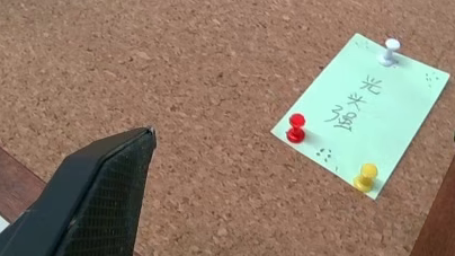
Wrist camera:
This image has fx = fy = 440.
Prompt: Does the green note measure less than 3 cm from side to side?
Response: Nope.

